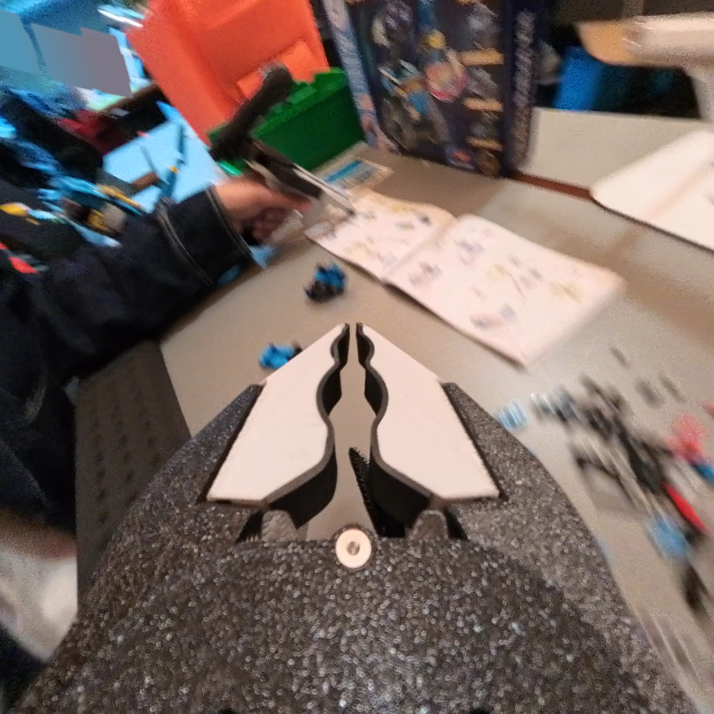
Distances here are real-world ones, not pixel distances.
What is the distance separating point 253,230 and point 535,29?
0.374 metres

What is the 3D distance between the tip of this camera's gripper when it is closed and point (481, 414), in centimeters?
8.3

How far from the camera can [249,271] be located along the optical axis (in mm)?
448

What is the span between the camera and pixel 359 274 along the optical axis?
36.9cm

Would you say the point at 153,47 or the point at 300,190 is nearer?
the point at 300,190

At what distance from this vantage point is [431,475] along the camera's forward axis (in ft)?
0.222

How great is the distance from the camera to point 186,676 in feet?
0.127

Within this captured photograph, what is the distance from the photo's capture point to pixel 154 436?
0.927ft

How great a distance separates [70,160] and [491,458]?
340.7cm

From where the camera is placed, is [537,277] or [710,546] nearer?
[710,546]

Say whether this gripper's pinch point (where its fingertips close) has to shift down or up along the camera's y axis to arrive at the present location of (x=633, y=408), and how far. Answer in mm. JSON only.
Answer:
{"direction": "down", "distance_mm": 49}

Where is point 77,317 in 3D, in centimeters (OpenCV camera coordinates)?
(-32.4, -4.6, 34.8)

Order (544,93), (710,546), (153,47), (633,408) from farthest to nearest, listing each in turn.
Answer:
1. (544,93)
2. (153,47)
3. (633,408)
4. (710,546)

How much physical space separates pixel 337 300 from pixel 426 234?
0.133 meters

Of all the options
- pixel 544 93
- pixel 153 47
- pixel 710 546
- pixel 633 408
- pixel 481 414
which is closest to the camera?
pixel 481 414

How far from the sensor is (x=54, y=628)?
22.8cm

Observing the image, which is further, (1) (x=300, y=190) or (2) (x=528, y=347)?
(1) (x=300, y=190)

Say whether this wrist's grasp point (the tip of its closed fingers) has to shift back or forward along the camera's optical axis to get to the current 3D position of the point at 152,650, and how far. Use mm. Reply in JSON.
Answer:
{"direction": "back", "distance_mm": 111}

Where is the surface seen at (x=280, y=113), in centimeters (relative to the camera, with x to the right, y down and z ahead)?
(-17.0, -53.9, 66.5)

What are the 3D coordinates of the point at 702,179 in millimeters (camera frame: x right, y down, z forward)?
(335, -173, 291)

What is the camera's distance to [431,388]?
9.3 cm

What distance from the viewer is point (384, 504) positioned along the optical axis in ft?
0.248

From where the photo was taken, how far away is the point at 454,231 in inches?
13.43

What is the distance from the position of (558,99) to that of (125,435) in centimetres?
246.6

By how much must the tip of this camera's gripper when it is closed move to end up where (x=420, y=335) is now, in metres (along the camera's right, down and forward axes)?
(0.062, -0.005, 0.135)

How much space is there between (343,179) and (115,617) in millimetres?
609

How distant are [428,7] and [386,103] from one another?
15.3 centimetres
